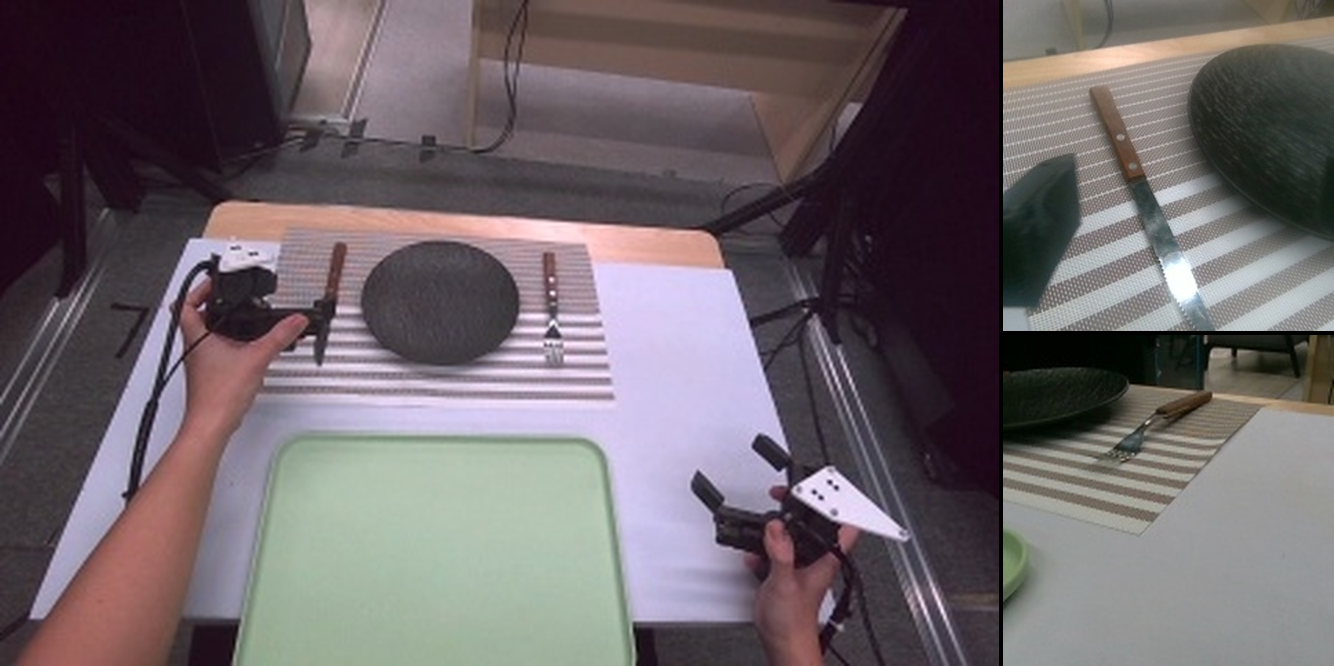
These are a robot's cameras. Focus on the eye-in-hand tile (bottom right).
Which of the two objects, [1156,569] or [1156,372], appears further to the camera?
[1156,372]

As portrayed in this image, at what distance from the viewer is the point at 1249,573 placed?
209mm

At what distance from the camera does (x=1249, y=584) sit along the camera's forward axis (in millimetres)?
203

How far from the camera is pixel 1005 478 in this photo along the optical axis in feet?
1.039

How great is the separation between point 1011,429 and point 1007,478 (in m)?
0.062

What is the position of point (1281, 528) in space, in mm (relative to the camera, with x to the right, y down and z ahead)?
(67, 16, 243)

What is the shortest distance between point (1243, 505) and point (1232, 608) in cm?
9.3

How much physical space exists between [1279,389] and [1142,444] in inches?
112.10

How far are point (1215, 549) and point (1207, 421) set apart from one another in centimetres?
20.5

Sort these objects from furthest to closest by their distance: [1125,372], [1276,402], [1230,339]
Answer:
[1230,339]
[1125,372]
[1276,402]

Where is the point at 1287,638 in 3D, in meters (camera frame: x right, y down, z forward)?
(0.050, 0.059, 0.172)

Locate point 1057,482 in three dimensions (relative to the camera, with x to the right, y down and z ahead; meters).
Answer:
(-0.083, -0.013, 0.308)

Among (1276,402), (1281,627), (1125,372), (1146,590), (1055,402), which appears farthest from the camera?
(1125,372)

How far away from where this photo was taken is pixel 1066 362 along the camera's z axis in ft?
4.892

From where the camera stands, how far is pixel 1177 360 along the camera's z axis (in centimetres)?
189.4

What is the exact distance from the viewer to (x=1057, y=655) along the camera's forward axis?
0.562ft

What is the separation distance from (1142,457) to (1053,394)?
0.190 m

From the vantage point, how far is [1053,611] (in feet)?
0.635

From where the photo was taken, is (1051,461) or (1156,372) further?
(1156,372)

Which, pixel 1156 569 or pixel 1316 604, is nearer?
pixel 1316 604

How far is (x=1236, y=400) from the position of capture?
18.63 inches

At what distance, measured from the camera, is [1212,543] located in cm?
23.3

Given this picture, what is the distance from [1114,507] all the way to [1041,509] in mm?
49
